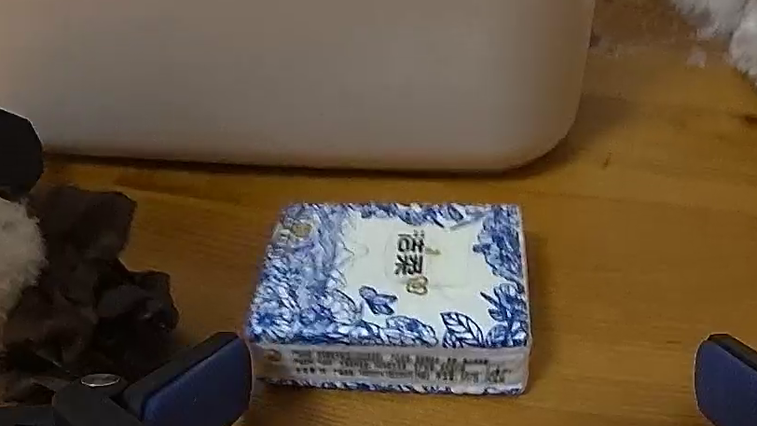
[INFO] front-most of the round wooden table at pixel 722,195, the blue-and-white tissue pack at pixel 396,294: blue-and-white tissue pack
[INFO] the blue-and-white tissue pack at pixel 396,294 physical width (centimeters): 6.2
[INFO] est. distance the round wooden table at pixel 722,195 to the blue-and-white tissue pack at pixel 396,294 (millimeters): 118
